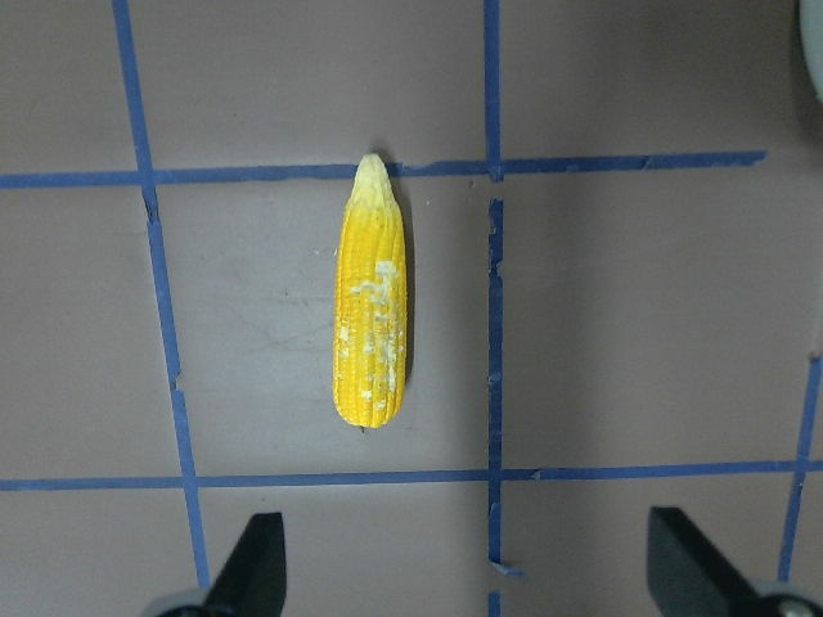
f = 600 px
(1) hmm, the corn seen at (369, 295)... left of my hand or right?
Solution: Relative to the gripper, the corn seen at (369, 295) is on the left.
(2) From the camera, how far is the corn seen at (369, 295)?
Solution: Along the camera's viewing axis, the corn seen at (369, 295) is 38.2 centimetres out.
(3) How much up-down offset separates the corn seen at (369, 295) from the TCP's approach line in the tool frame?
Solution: In the eye-in-hand camera, the up/down gap between the gripper's aim and the corn seen at (369, 295) is 4.2 centimetres up.
